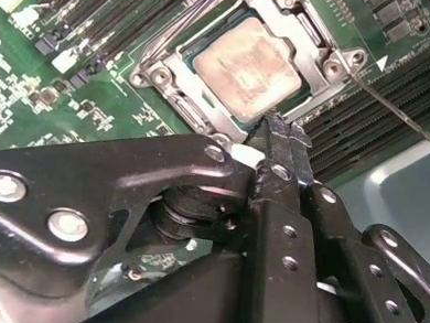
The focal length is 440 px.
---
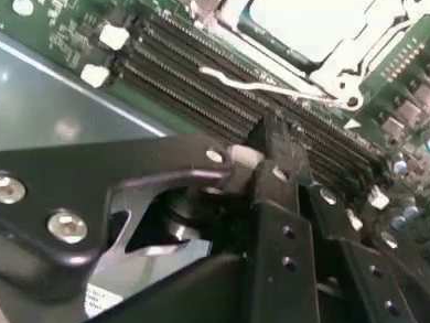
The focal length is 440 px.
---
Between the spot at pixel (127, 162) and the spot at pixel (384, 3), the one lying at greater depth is the spot at pixel (384, 3).
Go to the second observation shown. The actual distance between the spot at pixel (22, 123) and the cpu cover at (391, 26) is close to 17 cm.
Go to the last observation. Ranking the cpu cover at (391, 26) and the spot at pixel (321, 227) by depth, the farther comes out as the cpu cover at (391, 26).
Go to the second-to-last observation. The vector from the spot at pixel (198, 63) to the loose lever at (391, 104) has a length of 10 cm.
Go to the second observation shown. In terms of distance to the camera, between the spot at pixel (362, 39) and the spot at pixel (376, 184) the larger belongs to the spot at pixel (376, 184).
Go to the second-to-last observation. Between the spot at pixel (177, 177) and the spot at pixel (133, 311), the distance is 4 cm.
